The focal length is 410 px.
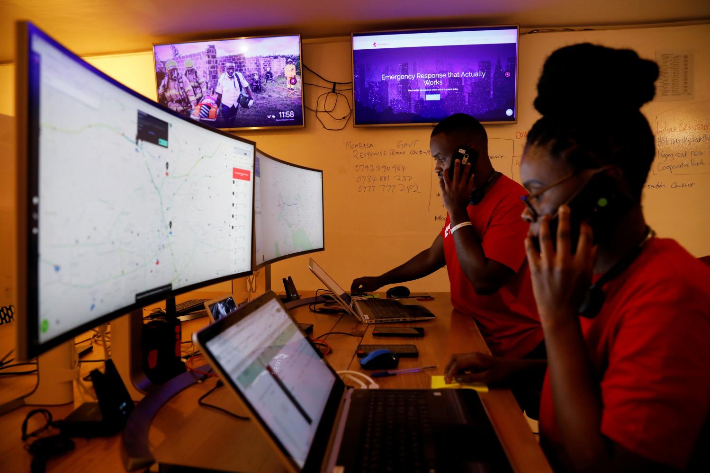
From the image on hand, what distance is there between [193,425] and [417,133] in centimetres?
254

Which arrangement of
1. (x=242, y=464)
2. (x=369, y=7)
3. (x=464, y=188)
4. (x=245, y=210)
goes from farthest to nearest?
(x=369, y=7)
(x=464, y=188)
(x=245, y=210)
(x=242, y=464)

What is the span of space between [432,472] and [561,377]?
26 cm

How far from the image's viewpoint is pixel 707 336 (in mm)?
531

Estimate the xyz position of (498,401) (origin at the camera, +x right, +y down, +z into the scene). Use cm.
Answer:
(27, 31, 78)

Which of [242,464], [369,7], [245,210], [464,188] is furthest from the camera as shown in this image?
[369,7]

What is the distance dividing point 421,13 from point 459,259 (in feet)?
6.27

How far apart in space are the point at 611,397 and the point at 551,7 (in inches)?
106

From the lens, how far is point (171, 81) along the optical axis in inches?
114

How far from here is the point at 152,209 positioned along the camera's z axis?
734 millimetres

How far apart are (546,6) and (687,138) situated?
1.31 meters

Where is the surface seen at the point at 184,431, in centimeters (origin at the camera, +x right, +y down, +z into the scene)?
(-27, 31, 66)

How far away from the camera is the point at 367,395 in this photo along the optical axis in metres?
0.75

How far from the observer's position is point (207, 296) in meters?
1.95

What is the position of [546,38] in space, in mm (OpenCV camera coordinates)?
(1288, -1329, 2768)

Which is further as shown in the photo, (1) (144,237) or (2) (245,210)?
(2) (245,210)

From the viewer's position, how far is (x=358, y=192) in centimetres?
296

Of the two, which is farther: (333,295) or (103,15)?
(103,15)

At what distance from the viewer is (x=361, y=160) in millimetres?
2943

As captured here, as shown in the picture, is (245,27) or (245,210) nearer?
(245,210)

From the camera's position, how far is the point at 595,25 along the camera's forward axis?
9.05 ft

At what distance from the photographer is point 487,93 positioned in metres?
2.74

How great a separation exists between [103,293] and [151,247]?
143 mm
